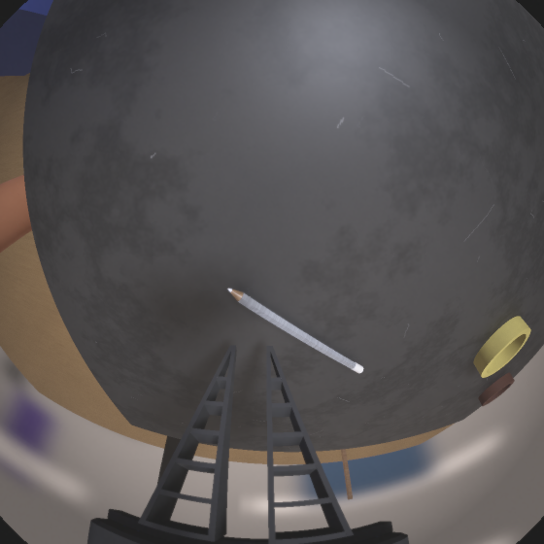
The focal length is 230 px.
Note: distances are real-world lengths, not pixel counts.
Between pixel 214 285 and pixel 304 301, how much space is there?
0.182 ft

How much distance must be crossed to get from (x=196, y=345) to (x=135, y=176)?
0.412ft

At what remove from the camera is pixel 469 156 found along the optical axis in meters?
0.08

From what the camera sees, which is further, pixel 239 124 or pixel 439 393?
pixel 439 393

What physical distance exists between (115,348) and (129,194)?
0.502 ft

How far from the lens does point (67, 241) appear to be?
0.11 metres

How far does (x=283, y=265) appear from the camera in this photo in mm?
124

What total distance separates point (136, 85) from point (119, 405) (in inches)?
15.64

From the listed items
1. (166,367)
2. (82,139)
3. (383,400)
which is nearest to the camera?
(82,139)

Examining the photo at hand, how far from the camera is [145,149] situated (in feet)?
0.29

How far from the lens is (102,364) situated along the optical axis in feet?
0.63

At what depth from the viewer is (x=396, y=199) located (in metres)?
0.10

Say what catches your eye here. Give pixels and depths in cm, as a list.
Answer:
- pencil (292, 329): 14.3 cm

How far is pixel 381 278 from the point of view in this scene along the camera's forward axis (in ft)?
0.42

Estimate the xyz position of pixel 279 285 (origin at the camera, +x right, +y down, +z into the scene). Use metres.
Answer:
(0.004, 0.008, 0.131)

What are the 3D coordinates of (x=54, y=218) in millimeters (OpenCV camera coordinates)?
(-149, -37, 102)

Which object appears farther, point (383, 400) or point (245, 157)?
point (383, 400)

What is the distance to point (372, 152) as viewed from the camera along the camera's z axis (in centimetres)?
9.0
